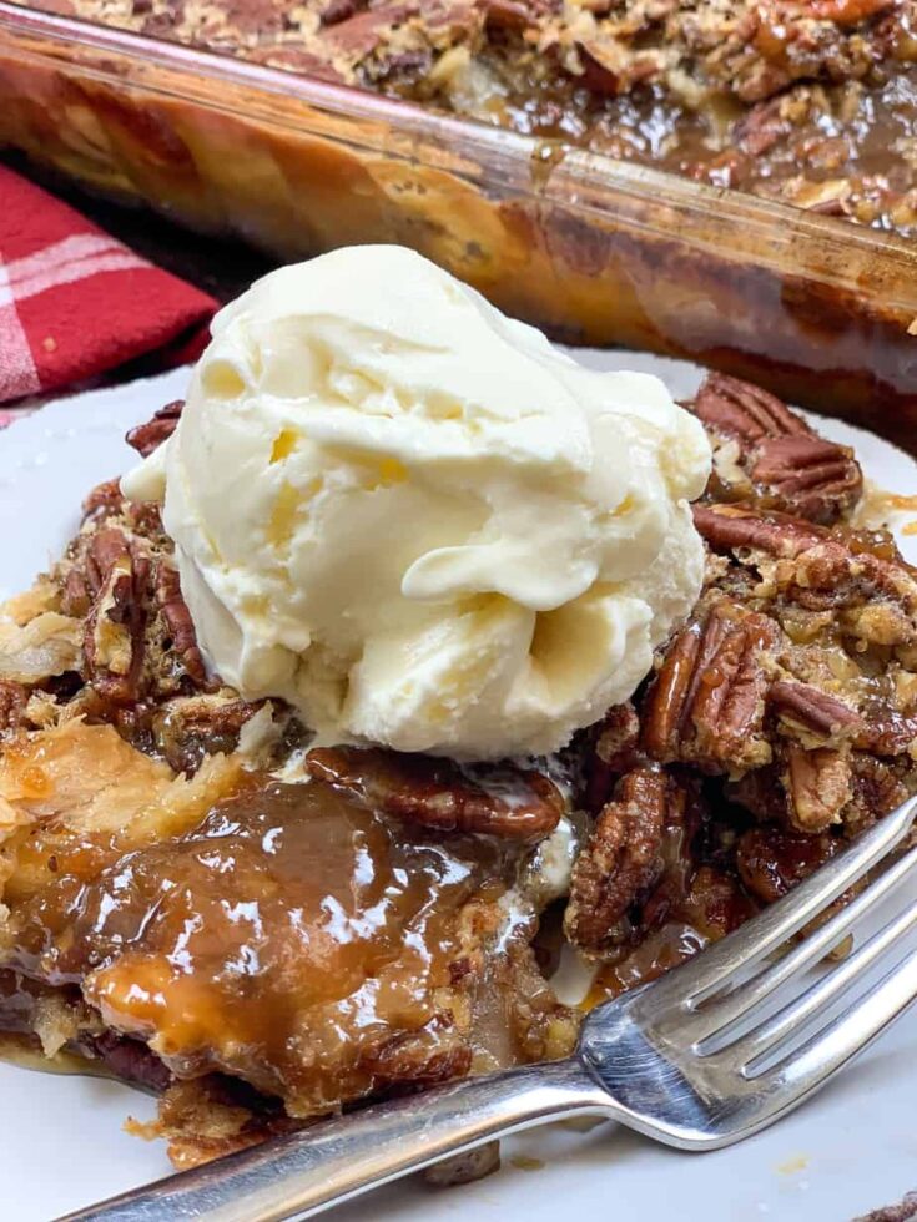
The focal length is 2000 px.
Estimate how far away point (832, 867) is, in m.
0.228
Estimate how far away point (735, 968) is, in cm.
22.2
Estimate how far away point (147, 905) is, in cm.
21.6
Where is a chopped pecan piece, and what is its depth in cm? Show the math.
Pixel: (443, 792)
Endpoints: (306, 764), (560, 814)
Size in the image = √((560 − 306)² + (814 − 764)²) = 259 px
True size ≈ 2.9 cm
Distance = focal length × true size ÷ size in the image = 2000 × 2.9 ÷ 259 = 22.4 cm
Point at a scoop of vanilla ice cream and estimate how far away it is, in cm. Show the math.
Pixel: (423, 510)
Endpoints: (189, 395), (668, 630)
Size in the image = √((668 − 189)² + (630 − 395)²) = 534 px
True size ≈ 5.8 cm
Distance = focal length × true size ÷ size in the image = 2000 × 5.8 ÷ 534 = 21.7 cm
